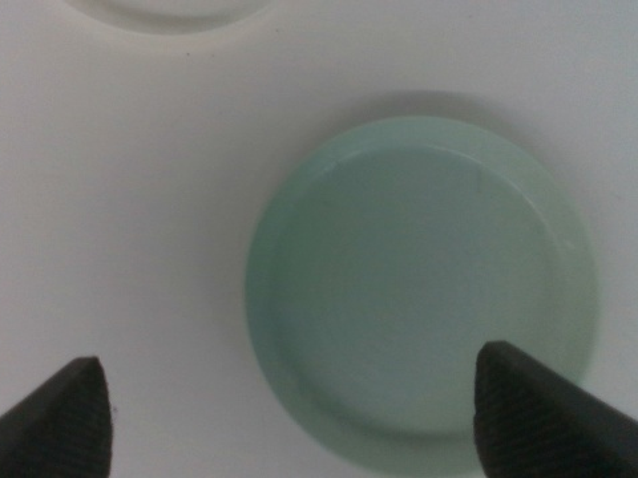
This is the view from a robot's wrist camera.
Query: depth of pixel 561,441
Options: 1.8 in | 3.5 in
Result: 3.5 in
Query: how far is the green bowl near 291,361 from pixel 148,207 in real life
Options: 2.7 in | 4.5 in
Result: 4.5 in
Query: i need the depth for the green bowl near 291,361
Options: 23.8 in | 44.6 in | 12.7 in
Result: 12.7 in
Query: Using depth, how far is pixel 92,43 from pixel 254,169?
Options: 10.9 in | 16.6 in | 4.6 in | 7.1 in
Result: 4.6 in
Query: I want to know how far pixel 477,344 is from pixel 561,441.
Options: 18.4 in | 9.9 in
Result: 9.9 in
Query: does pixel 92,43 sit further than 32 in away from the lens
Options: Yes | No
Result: No
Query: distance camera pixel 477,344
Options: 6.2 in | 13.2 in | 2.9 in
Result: 13.2 in
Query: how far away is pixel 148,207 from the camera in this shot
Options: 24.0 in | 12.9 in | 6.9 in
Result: 12.9 in
